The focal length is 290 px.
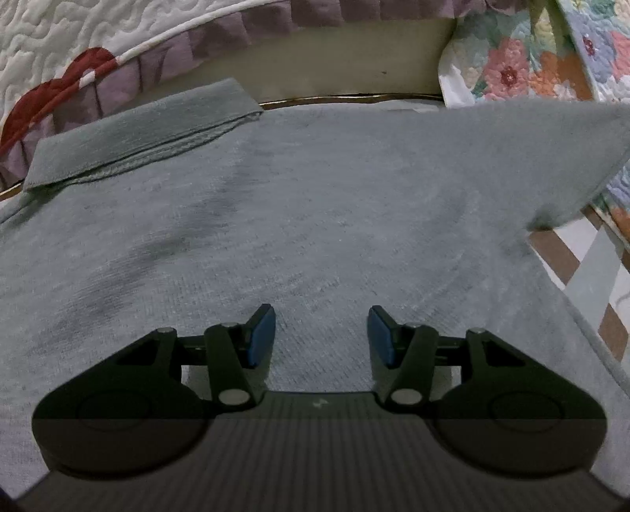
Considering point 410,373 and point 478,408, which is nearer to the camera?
point 478,408

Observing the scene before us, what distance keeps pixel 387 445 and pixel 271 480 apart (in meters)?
0.022

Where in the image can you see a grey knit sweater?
[315, 205]

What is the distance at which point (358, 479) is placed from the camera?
0.040 meters

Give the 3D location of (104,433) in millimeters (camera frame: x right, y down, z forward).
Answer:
(-46, 36, 42)

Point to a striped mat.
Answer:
[591,276]

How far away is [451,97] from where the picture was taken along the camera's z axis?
397mm

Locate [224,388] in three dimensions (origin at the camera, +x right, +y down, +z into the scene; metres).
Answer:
(-0.024, 0.032, 0.067)

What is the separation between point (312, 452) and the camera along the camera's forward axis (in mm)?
46

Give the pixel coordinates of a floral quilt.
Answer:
(532, 59)

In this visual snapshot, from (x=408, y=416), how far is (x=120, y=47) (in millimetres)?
437

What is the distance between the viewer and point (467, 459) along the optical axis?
4.0cm

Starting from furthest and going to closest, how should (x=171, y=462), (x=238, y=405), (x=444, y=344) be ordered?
(x=444, y=344) > (x=238, y=405) > (x=171, y=462)

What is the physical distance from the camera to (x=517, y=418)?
0.047 m

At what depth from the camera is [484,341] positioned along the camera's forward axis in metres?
0.086

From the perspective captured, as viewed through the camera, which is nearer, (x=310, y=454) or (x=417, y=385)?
(x=310, y=454)

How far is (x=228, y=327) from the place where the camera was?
104 mm

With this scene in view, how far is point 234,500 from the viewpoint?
3.5cm

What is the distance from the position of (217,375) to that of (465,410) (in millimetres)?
63

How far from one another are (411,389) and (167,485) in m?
0.058
